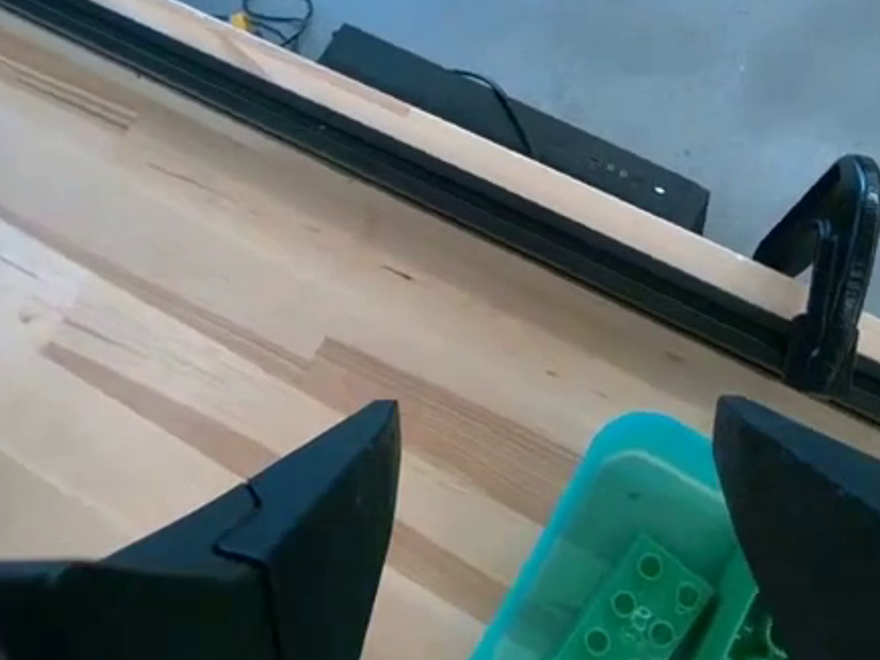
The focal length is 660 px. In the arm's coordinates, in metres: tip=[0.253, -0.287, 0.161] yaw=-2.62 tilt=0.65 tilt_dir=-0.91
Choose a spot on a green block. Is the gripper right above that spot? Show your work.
Green block: at (648, 602)
Going straight down, the gripper lands at: (571, 470)
Gap right in the picture ≈ 0.028 m
Gap up in the picture ≈ -0.048 m
Picture right, in the arm's axes = (cos(yaw), sin(yaw)) = (cos(-2.62), sin(-2.62)) = (-0.867, -0.498)
Picture up, in the arm's axes = (-sin(yaw), cos(yaw)) = (0.498, -0.867)
Move = gap right × picture right + gap up × picture up = 0.028 × (-0.867, -0.498) + (-0.048) × (0.498, -0.867) = (-0.048, 0.028) m
Target = tip + move = (0.253, -0.287) + (-0.048, 0.028) = (0.205, -0.259) m
Distance to move = √((-0.048)² + 0.028²) = 0.056 m
Lined up (within 0.02 m)? 0.056 ≥ 0.02, so no
